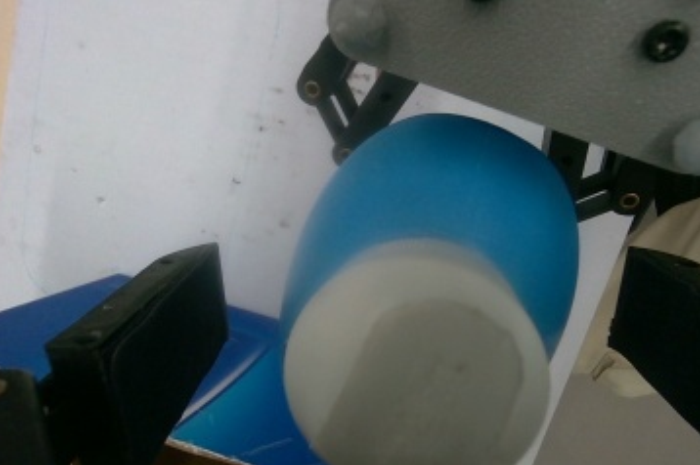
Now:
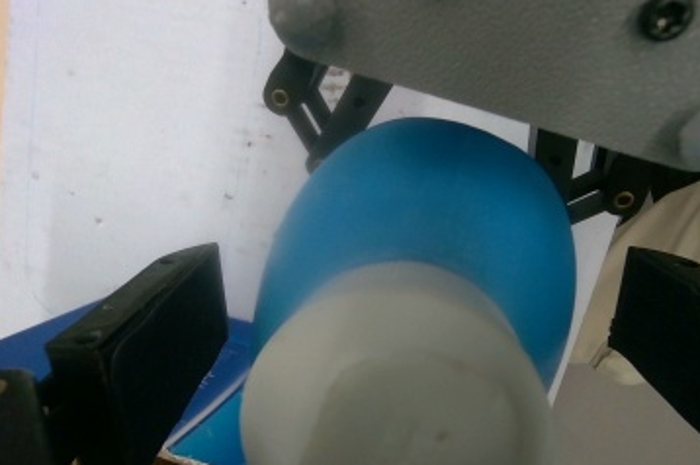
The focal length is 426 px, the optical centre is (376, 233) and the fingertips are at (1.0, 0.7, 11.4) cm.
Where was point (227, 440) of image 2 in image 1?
[228, 425]
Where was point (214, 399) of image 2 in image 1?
[217, 385]
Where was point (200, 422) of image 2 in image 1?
[202, 408]
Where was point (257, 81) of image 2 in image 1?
[273, 65]
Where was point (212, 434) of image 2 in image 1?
[213, 420]
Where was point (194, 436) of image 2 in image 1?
[195, 422]
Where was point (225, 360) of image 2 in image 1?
[226, 349]
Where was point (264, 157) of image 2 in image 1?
[276, 142]
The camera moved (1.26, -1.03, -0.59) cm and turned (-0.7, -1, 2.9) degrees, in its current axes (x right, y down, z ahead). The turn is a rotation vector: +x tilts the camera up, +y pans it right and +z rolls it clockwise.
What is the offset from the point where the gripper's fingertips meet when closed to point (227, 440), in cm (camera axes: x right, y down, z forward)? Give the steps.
Match in image 1: (228, 425)
Lens distortion: small
Without the rotation = (228, 425) rotated by (0.7, 1, -2.9) degrees = (247, 425)
Shift in x = 247 - 227 = 20 px
Pixels from centre = 247 - 376 = -129 px
Depth = (focal length · move right - pixels from centre · move ahead) / shift = (426 · 1.26 - (-129) · (-0.59)) / 20 = (536.76 - 76.11) / 20 = 460.65 / 20 = 23.0 cm
Right of the camera ≈ -8.1 cm
Down from the camera ≈ 11.4 cm
Offset = (right, down, depth) - fingertips = (-8.1, 11.4, 23.0) - (1.0, 0.7, 11.4) = (-9.1, 10.7, 11.6) cm
If I closed now, would that point be between the fingertips? no
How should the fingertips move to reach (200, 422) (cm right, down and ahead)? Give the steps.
Match in image 1: (202, 408)
Lens distortion: small
Without the rotation = (202, 408) rotated by (0.7, 1, -2.9) degrees = (220, 409)
Shift in x = 220 - 200 = 20 px
Pixels from centre = 220 - 376 = -156 px
Depth = (focal length · move right - pixels from centre · move ahead) / shift = (426 · 1.26 - (-156) · (-0.59)) / 20 = (536.76 - 92.04) / 20 = 444.72 / 20 = 22.2 cm
Right of the camera ≈ -9.2 cm
Down from the camera ≈ 10.0 cm
Offset = (right, down, depth) - fingertips = (-9.2, 10.0, 22.2) - (1.0, 0.7, 11.4) = (-10.2, 9.3, 10.8) cm
If I closed now, would that point be between the fingertips? no
